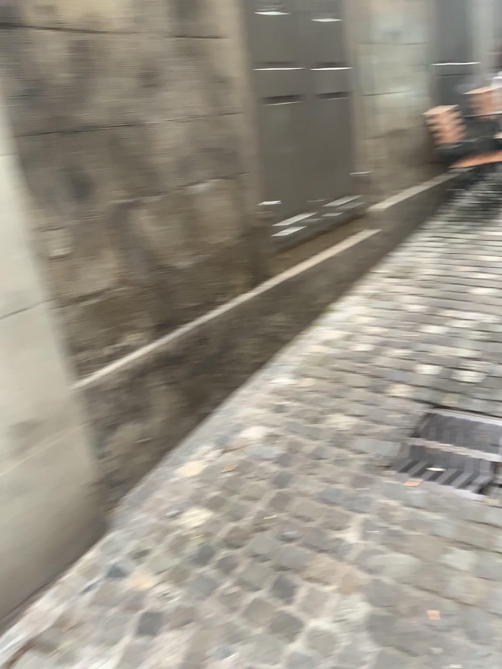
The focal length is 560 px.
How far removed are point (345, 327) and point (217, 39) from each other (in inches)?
65.6

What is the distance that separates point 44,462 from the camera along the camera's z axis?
1.87 metres

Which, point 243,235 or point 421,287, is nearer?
point 243,235

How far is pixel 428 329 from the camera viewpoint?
10.2 feet

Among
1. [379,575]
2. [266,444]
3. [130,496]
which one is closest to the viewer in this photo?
[379,575]

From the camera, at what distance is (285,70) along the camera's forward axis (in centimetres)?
302

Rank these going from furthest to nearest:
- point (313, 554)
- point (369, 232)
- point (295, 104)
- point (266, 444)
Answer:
point (369, 232) → point (295, 104) → point (266, 444) → point (313, 554)

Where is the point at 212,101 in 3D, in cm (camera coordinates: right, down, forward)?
(-17, -104, 256)

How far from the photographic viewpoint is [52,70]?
1.89 metres

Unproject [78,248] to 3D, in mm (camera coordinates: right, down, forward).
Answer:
(-623, -287, 2023)

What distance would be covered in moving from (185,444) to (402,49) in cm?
360

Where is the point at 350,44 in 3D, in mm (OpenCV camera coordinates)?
(652, -1833, 3604)

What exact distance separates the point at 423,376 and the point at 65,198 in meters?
1.80

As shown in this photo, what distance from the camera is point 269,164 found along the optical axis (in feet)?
9.78

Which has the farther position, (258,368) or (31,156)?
(258,368)

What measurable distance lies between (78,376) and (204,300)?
79 cm

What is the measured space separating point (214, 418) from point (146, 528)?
689mm

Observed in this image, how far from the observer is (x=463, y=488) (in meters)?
1.97

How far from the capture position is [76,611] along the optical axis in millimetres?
1792

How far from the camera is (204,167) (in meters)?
2.56

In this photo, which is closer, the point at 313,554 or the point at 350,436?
the point at 313,554

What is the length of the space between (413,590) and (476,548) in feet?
0.82

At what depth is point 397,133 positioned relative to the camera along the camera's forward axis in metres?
4.38
